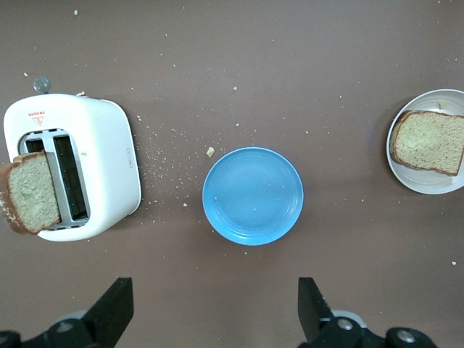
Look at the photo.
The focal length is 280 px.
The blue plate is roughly 195 mm across.
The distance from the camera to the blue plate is 564 mm.
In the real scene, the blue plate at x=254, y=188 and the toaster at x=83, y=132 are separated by 316 mm, point to point.
